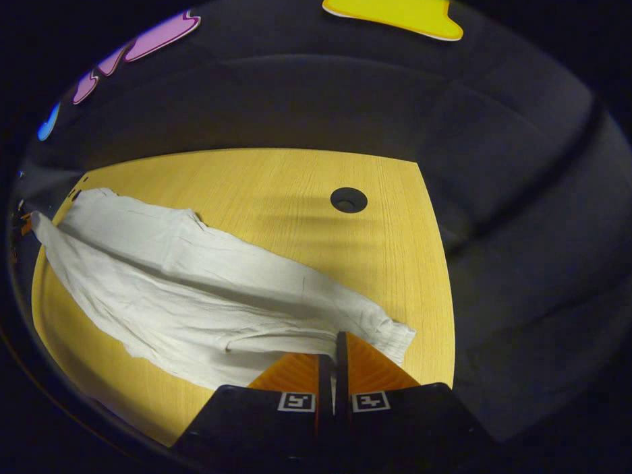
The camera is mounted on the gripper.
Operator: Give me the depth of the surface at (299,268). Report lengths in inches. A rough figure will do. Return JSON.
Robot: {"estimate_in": 9}
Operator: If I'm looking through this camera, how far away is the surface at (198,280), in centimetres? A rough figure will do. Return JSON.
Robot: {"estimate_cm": 22}
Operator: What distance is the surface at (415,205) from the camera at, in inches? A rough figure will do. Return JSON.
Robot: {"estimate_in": 12}
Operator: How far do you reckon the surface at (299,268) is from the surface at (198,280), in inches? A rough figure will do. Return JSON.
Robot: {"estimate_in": 5}
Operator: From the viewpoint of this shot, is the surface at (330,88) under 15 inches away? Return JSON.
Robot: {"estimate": true}
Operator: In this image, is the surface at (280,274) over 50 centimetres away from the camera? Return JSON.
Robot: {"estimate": false}
